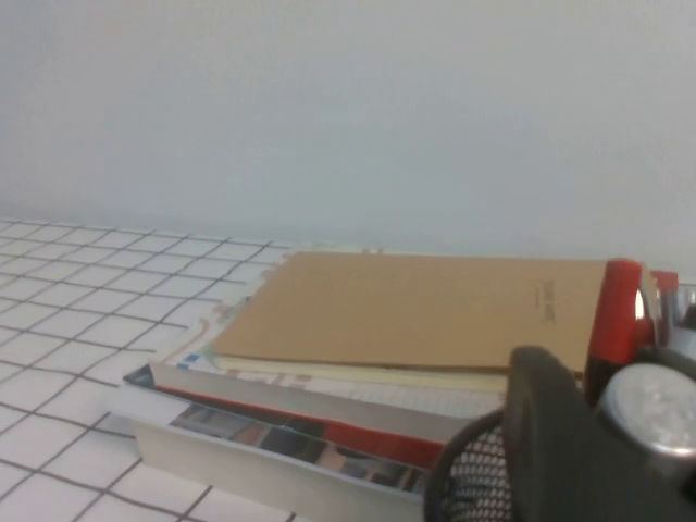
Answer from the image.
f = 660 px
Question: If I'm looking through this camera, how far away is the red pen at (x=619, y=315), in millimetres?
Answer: 176 millimetres

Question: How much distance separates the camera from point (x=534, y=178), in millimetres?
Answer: 527 millimetres

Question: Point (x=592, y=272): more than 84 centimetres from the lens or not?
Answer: No

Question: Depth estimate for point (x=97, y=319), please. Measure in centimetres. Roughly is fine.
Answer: 53 centimetres

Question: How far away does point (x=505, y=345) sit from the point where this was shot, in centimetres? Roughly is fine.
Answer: 31 centimetres

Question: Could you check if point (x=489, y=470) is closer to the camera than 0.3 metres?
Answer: Yes

